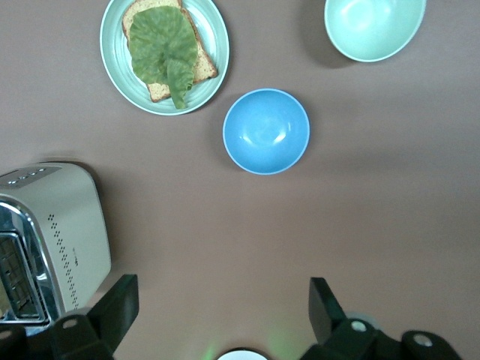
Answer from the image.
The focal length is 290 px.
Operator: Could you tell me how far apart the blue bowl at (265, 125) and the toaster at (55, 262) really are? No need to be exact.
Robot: 15 in
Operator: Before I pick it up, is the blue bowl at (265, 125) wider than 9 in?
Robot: no
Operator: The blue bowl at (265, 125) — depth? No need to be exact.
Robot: 19 in
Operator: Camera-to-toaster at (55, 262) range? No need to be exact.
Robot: 16 in
